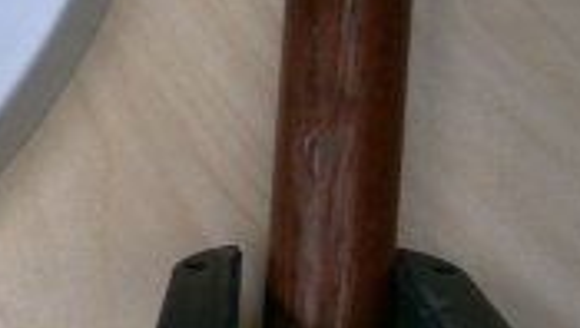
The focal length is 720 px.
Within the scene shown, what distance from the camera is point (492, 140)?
0.12 metres

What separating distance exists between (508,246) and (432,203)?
1.3 cm

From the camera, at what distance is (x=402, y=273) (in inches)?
3.44

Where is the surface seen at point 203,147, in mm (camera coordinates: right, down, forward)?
(-14, -2, 115)

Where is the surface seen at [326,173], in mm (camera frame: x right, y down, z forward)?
(4, 1, 85)

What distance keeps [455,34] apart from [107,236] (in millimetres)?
63

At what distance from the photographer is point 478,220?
0.373 ft

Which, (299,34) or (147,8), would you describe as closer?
(299,34)

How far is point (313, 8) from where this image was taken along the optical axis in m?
0.09

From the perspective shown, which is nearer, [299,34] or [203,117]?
[299,34]

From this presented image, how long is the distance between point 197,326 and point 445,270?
0.03 m

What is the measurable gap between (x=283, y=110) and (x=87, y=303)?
48mm

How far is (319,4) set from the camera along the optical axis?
87 mm

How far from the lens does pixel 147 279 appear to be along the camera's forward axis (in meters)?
0.11

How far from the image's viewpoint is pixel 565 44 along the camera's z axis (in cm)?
11.8

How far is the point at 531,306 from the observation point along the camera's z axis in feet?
0.37

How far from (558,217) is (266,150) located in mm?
46

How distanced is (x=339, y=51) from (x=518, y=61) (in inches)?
1.71

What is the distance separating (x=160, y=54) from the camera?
0.12m

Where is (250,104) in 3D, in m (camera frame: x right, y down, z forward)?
(-0.006, -0.009, 0.116)
